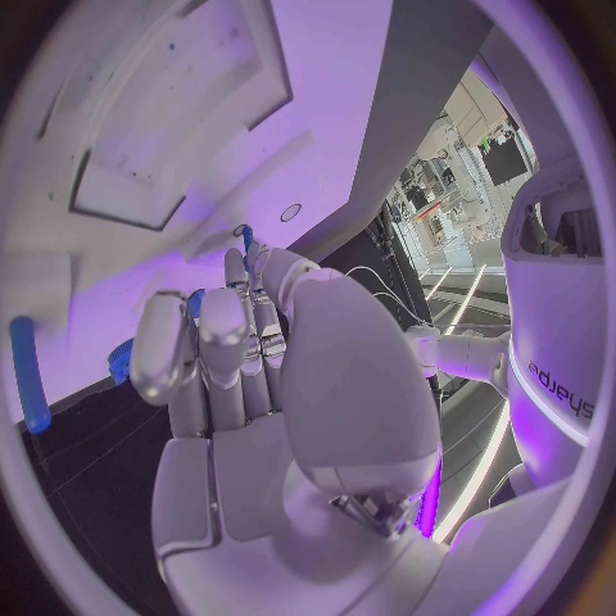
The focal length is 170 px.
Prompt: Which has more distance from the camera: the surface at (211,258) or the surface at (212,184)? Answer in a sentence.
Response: That would be the surface at (211,258).

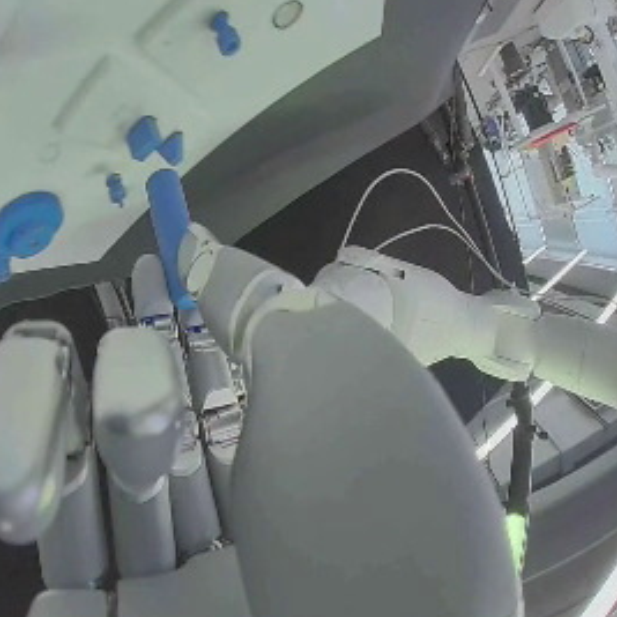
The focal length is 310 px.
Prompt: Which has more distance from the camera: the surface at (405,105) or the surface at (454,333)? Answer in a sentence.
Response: That would be the surface at (405,105).

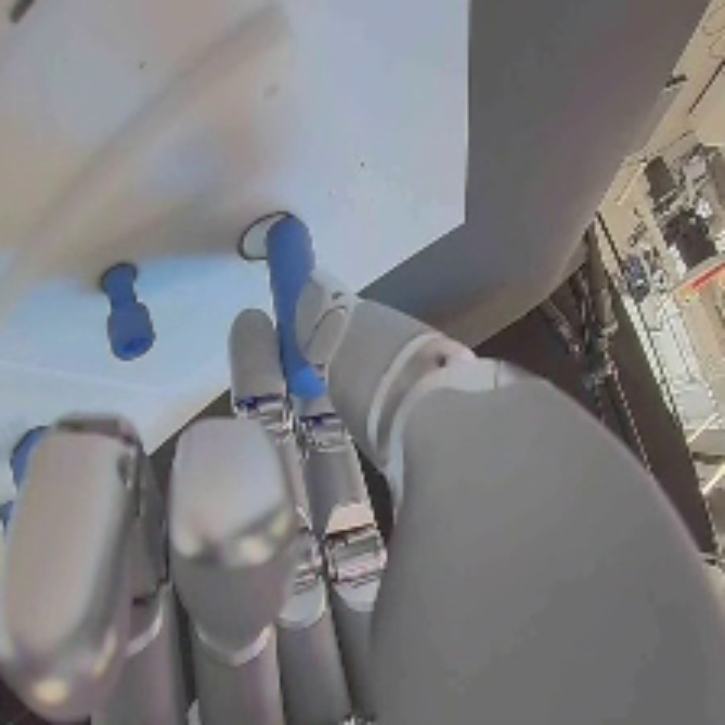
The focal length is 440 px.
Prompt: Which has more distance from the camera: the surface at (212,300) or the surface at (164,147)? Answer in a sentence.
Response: That would be the surface at (212,300).

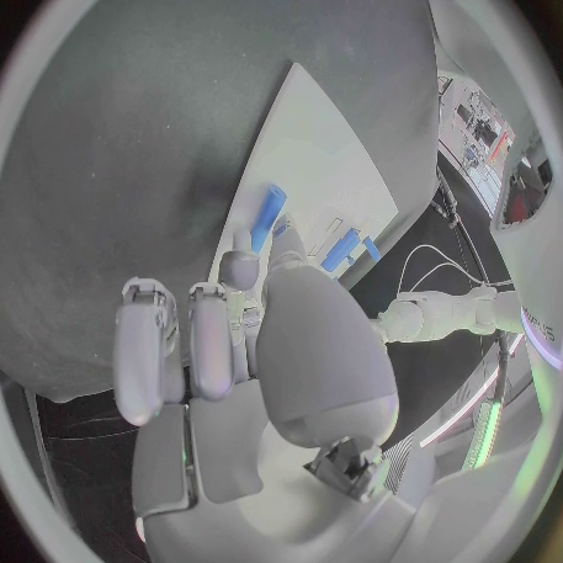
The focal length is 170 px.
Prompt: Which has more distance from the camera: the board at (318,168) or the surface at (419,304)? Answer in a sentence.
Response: That would be the surface at (419,304).

